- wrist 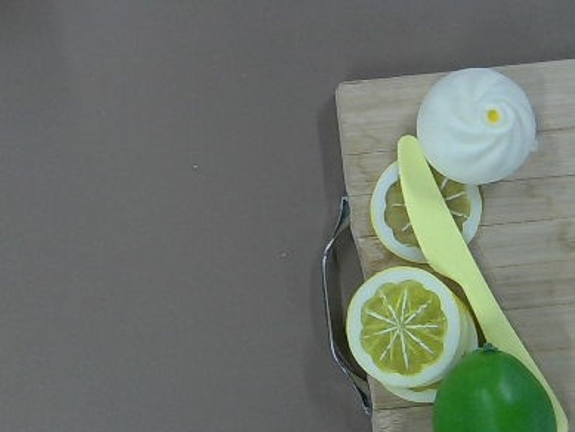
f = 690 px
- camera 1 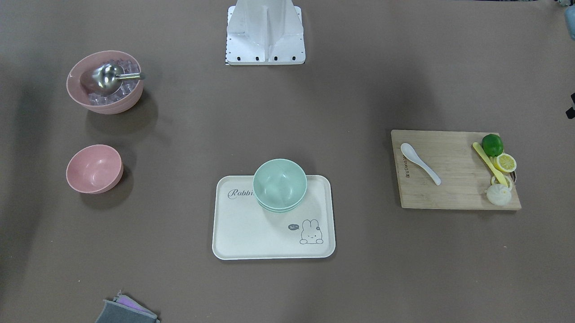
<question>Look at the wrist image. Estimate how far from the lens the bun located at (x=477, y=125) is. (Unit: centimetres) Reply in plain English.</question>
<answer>Along the camera's viewing axis, the bun located at (x=477, y=125) is 33.4 centimeters out.</answer>
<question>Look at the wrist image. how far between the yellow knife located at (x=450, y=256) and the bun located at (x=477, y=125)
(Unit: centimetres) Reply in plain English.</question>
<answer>The distance from the yellow knife located at (x=450, y=256) to the bun located at (x=477, y=125) is 7.0 centimeters.</answer>
